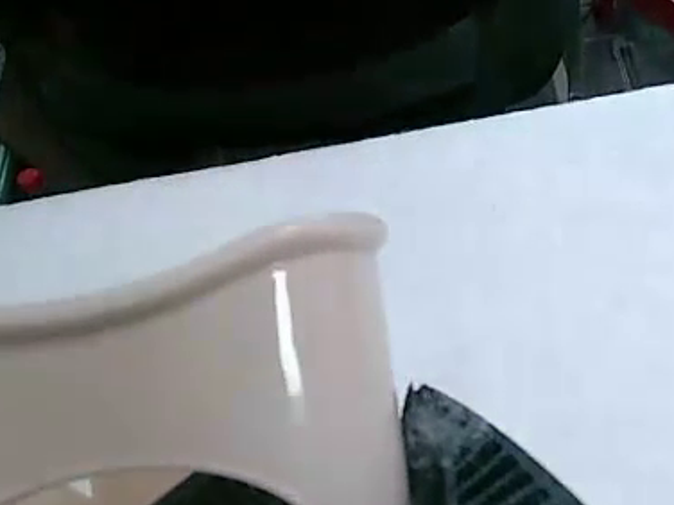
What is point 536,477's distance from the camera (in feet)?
0.349

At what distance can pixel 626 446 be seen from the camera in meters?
0.221

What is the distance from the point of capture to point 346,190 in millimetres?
289

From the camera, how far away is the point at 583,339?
24.1 cm

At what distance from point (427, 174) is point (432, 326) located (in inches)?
2.28

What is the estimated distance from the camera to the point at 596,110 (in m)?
0.279

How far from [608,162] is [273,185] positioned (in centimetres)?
11.7

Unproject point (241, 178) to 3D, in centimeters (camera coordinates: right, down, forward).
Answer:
(-3.5, -2.7, 30.3)

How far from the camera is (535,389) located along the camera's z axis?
238mm

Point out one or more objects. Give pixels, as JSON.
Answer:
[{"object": "basket", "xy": [178, 326]}]

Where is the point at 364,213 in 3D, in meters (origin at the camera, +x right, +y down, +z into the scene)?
(0.010, -0.013, 0.279)

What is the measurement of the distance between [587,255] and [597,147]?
4.1 cm

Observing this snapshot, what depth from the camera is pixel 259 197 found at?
0.295 meters

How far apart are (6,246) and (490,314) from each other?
0.602 feet

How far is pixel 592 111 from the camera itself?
10.98 inches
